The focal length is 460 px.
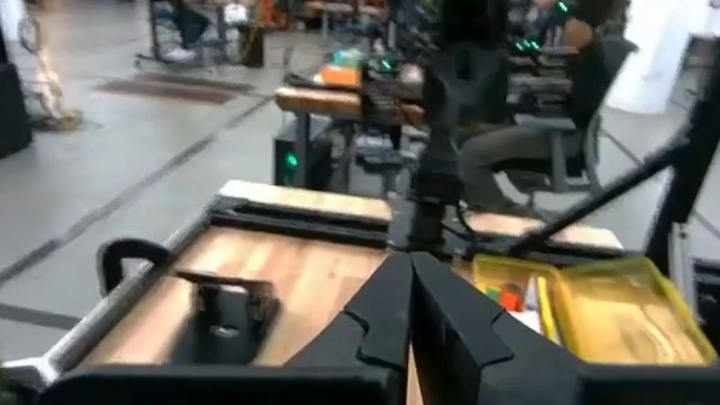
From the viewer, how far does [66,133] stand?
3.654 meters

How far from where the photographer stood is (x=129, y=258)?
665 millimetres

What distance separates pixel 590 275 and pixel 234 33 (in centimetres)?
556.2

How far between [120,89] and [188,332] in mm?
5147

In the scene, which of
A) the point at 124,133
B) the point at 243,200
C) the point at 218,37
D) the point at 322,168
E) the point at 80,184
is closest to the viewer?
the point at 243,200

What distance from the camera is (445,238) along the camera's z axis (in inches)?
30.26

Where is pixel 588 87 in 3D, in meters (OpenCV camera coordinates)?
(0.992, -0.499, 1.961)

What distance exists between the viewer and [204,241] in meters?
0.757

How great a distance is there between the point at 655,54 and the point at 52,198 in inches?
214.47

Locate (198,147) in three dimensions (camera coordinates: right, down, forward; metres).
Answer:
(-1.235, -0.422, 3.570)

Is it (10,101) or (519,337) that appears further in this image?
(10,101)

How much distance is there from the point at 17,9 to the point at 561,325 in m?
4.585

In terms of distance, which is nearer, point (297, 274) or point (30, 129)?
point (297, 274)

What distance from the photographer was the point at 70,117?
3794 mm

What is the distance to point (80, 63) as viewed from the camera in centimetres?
532.9

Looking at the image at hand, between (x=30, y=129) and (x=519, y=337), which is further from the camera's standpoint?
(x=30, y=129)

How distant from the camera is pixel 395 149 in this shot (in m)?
3.136

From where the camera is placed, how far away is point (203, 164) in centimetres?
328.8

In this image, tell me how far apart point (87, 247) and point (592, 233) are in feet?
7.437

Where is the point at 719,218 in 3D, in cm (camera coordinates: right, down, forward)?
(247.9, 11.4, 308.3)

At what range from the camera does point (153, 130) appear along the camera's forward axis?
3.828 m

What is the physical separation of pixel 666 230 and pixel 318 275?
1.765ft

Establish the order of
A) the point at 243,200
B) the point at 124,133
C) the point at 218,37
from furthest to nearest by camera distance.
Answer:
the point at 218,37 > the point at 124,133 > the point at 243,200
